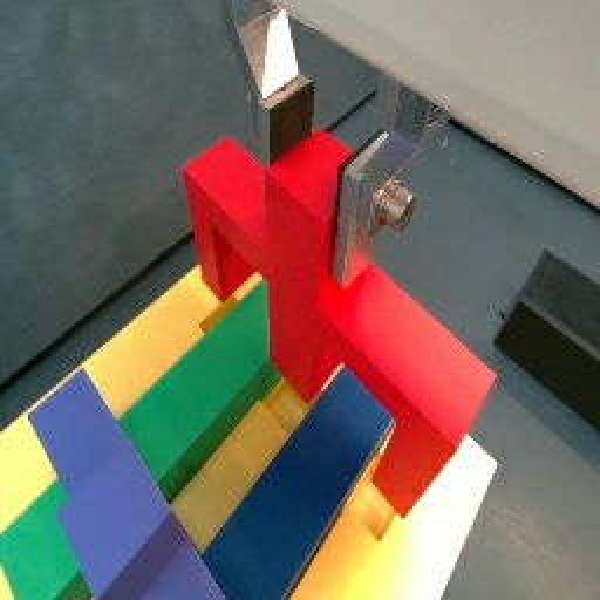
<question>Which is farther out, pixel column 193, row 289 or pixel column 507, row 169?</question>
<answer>The farther one is pixel column 507, row 169.</answer>
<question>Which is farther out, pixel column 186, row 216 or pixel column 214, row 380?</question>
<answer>The farther one is pixel column 186, row 216.</answer>
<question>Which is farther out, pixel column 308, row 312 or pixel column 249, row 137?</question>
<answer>The farther one is pixel column 249, row 137.</answer>
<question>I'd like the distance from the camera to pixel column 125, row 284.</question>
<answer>About 35.1 cm from the camera.</answer>
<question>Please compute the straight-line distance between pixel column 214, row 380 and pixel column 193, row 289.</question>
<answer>approx 8.4 cm</answer>
